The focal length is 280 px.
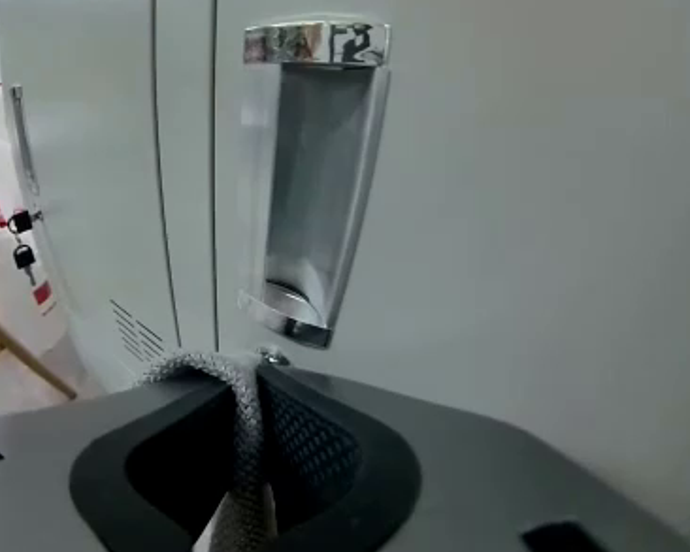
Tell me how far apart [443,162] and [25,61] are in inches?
11.23

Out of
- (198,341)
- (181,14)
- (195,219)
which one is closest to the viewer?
(181,14)

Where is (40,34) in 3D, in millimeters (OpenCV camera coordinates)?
(-185, -151, 72)

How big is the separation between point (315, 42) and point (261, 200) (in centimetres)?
5.2

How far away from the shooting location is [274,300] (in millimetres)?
110

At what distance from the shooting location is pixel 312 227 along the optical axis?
0.088 metres

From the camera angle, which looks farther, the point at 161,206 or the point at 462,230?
the point at 161,206

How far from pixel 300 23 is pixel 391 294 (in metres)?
0.082

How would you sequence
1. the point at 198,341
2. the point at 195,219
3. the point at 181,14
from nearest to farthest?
the point at 181,14 < the point at 195,219 < the point at 198,341

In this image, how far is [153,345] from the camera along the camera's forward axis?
180 millimetres

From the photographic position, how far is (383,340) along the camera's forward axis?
4.03 inches

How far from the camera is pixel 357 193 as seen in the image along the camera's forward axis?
0.078 meters

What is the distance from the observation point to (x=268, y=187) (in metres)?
0.086

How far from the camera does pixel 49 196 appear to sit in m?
0.151

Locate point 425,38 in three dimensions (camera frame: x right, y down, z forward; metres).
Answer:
(0.022, -0.052, 0.053)

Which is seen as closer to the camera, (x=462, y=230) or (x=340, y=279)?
(x=462, y=230)

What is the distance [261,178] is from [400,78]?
51 mm

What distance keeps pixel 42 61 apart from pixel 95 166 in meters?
0.098

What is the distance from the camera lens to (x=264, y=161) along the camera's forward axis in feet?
0.266

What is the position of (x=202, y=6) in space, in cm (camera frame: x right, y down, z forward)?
(-4.0, -8.4, 5.7)

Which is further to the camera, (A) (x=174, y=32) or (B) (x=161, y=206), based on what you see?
(B) (x=161, y=206)

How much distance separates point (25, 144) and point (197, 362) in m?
0.275

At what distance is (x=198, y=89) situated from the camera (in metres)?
0.073
